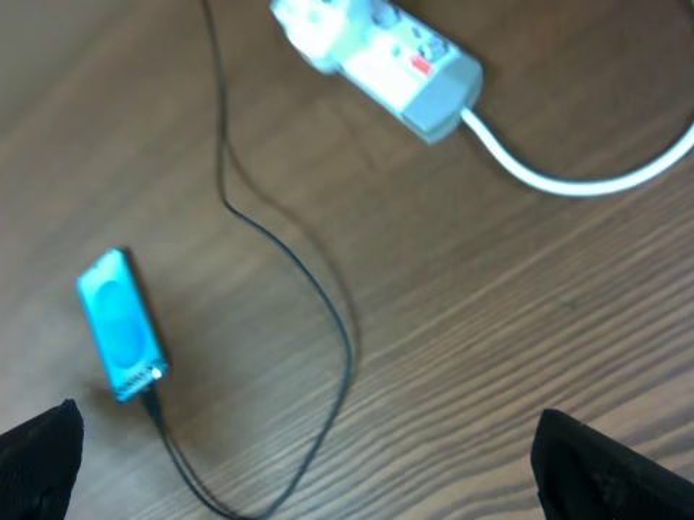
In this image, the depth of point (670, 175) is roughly 12.6 in.
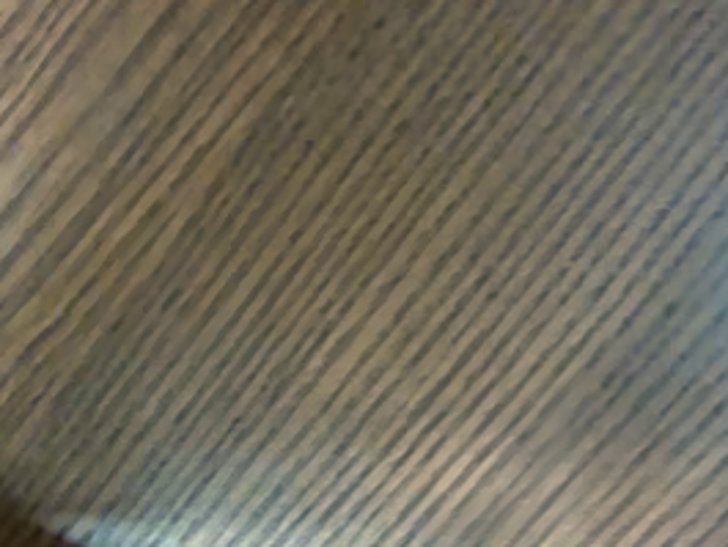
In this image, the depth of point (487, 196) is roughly 4.3 in.
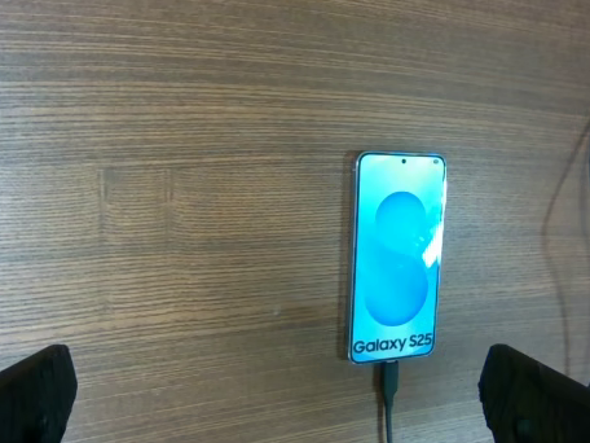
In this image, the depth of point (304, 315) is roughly 11.2 in.
